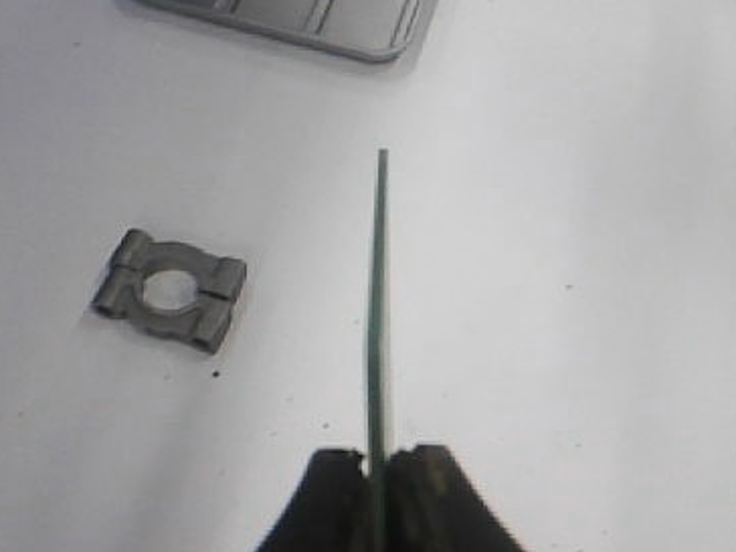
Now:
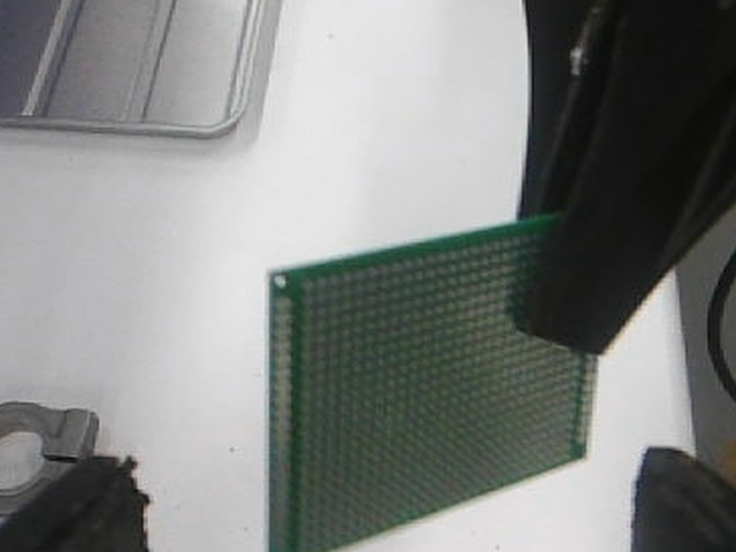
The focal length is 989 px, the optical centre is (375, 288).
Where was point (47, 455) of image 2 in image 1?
[202, 291]
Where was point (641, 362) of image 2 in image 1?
[729, 325]
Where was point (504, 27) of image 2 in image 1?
[647, 23]
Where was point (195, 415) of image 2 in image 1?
[330, 287]
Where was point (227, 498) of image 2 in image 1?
[349, 360]
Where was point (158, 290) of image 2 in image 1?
[311, 179]
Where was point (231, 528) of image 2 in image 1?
[349, 385]
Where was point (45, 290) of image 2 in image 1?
[212, 158]
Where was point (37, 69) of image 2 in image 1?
out of view
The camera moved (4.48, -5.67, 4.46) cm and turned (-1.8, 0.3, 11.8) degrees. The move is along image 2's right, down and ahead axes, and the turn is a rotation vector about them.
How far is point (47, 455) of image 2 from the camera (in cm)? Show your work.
Match in image 1: (202, 291)
Lens distortion: small
With the camera's turn undone = (202, 291) rotated by (1.8, -0.3, -11.8) degrees = (198, 296)
Parallax in y = 296 - 455 = -159 px
Pixels from centre = 296 - 288 = 8 px
Depth = (focal length * move down - pixels from centre * move ahead) / parallax = (989 * (-5.67) - 8 * 4.46) / (-159) = (-5607.63 - 35.68) / (-159) = -5643.31 / (-159) = 35.5 cm
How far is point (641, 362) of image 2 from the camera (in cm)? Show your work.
Match in image 1: (729, 325)
Lens distortion: small
With the camera's turn undone = (729, 325) rotated by (1.8, -0.3, -11.8) degrees = (720, 222)
Parallax in y = 222 - 362 = -140 px
Pixels from centre = 222 - 288 = -66 px
Depth = (focal length * move down - pixels from centre * move ahead) / parallax = (989 * (-5.67) - (-66) * 4.46) / (-140) = (-5607.63 - (-294.36)) / (-140) = -5313.27 / (-140) = 38.0 cm
